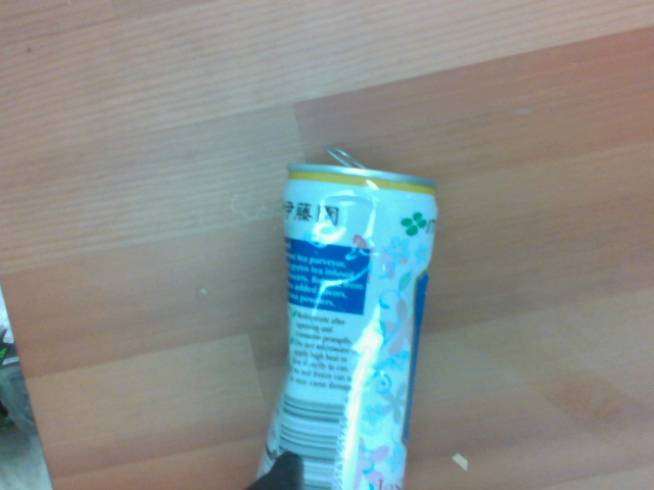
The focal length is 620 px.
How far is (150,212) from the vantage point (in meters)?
0.225

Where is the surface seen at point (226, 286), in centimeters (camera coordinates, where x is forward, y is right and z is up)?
(22.9, -3.8, -1.7)

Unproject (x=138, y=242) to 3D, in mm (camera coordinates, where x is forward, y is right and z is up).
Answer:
(227, -69, -1)

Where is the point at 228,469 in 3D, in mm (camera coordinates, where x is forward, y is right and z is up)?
(237, -38, -87)

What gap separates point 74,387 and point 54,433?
0.064 feet

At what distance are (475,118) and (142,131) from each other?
118mm

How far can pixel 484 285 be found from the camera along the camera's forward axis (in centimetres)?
22.8

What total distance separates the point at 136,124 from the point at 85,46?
3.1 centimetres

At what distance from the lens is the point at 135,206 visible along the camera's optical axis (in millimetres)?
225

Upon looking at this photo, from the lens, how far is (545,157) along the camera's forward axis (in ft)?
0.730

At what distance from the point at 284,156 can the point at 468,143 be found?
66 millimetres

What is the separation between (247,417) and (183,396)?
0.083 feet

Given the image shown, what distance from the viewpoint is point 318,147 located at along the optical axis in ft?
0.729

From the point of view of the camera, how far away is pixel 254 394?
234 mm

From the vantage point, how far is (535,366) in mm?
231

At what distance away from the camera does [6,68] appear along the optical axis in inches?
8.63

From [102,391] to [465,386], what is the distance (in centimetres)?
13.5

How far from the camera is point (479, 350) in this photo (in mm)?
230
